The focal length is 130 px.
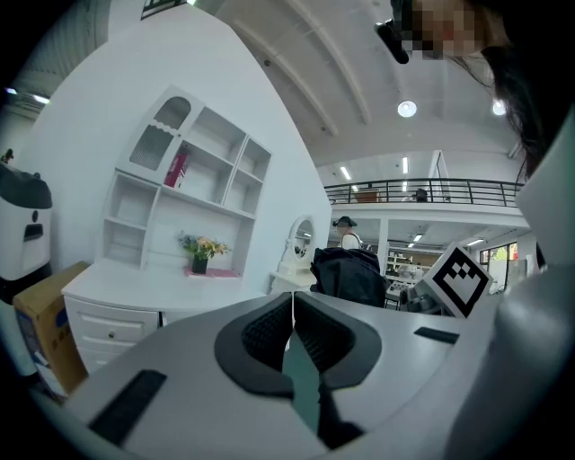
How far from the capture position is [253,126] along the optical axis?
1.244 metres

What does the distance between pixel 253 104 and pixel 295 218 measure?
5.013 ft

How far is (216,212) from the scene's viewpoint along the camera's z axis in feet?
3.481

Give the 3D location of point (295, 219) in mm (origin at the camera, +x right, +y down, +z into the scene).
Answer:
(75, -111, 1887)

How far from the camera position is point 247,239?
3.609 feet

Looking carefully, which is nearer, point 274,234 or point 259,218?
point 259,218

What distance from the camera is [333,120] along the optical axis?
473.6cm

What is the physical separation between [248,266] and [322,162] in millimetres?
6001

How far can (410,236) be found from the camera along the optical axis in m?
4.636

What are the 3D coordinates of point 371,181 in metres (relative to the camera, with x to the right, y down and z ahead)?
(3.250, -1.819, 4.768)

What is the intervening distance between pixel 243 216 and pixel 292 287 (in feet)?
2.819

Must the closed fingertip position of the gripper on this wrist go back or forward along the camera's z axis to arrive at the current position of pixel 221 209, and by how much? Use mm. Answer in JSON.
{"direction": "forward", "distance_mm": 835}

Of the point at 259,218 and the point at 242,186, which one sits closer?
the point at 242,186

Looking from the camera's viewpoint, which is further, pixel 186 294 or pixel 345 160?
pixel 345 160

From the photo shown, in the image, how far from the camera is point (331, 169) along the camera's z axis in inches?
236.90

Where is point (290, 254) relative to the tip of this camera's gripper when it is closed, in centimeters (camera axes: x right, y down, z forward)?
(0.3, 30.6, 164.9)

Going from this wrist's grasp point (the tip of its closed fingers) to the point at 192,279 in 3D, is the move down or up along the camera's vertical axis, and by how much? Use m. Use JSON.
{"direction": "down", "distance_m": 0.281}

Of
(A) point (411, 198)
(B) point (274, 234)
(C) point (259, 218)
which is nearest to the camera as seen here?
(C) point (259, 218)

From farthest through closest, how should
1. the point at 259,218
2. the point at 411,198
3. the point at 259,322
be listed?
the point at 411,198, the point at 259,218, the point at 259,322

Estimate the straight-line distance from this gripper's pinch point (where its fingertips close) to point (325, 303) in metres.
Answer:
0.030

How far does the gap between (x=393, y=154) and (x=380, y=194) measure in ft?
7.419

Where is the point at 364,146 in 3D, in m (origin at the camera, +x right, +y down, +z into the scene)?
(3.171, -3.443, 4.844)

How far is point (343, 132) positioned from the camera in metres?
5.038

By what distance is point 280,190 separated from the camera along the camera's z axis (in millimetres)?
1630

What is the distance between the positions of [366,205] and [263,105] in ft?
13.461

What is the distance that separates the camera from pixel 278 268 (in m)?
1.665

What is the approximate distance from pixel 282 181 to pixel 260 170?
19.20 inches
